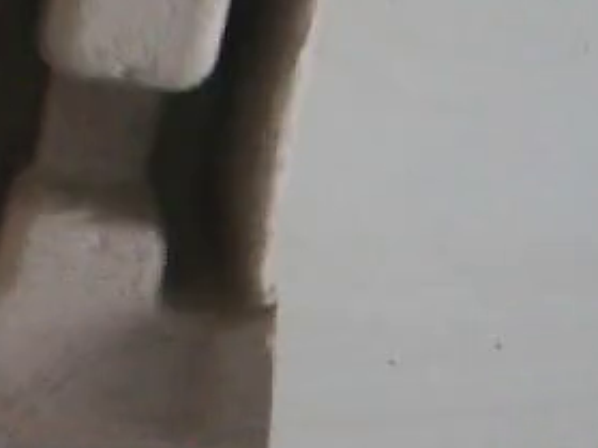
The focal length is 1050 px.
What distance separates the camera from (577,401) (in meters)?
0.252

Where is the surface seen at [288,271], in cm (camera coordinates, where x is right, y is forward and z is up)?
(-0.2, 22.5, -1.0)

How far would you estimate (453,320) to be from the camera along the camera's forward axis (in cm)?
23.8

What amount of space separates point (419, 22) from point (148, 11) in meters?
0.077

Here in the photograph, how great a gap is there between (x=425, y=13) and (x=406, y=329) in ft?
0.225

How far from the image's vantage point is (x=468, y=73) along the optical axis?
0.723 ft

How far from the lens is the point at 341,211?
0.223m

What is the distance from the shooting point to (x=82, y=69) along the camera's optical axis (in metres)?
0.155

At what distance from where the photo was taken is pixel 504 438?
0.251m

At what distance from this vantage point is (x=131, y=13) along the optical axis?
153 millimetres

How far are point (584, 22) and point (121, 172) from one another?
0.350ft

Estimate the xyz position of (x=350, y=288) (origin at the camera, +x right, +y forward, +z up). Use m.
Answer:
(0.011, 0.229, -0.014)

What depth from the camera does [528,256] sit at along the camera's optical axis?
0.778 ft

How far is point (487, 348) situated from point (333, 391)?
3.6cm

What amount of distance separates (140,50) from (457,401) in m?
0.126

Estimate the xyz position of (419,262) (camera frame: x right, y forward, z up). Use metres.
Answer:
(0.026, 0.231, -0.008)

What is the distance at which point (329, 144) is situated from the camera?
0.715 ft
